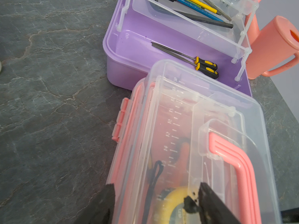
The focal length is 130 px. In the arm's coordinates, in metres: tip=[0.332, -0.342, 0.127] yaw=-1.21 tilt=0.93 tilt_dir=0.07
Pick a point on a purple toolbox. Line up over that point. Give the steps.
Purple toolbox: at (141, 45)
Where the gripper would land: (124, 184)
Gap right in the image ≈ 0.016 m
Gap up in the image ≈ 0.259 m
Image right, in the arm's axes = (cos(yaw), sin(yaw)) = (cos(-1.21), sin(-1.21)) = (0.353, -0.936)
Image up, in the arm's axes = (-sin(yaw), cos(yaw)) = (0.936, 0.353)
Move = gap right × image right + gap up × image up = 0.016 × (0.353, -0.936) + 0.259 × (0.936, 0.353) = (0.248, 0.076) m
Goal = tip + move = (0.332, -0.342) + (0.248, 0.076) = (0.580, -0.266) m
Distance to move = √(0.248² + 0.076²) = 0.259 m
Lined up before the move (within 0.02 m)? 0.259 ≥ 0.02, so no
